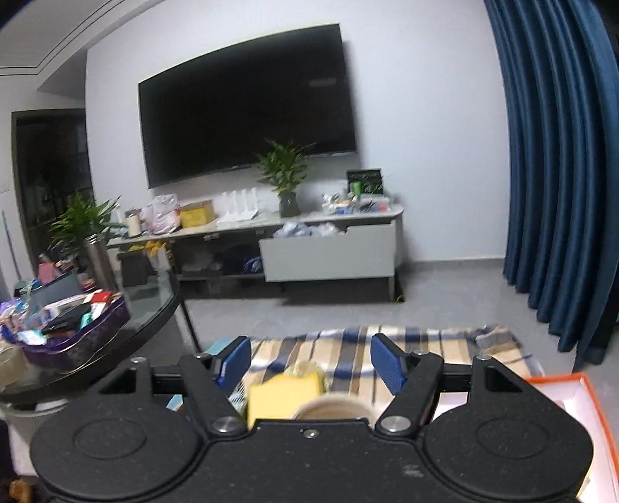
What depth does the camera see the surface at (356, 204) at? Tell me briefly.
The camera is 1.29 m from the surface at (356, 204).
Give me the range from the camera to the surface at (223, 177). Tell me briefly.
Roughly 1.55 m from the viewpoint.
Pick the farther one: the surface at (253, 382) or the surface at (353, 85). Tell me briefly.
The surface at (353, 85) lies farther out.
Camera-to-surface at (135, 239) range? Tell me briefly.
Looks like 1.43 m.
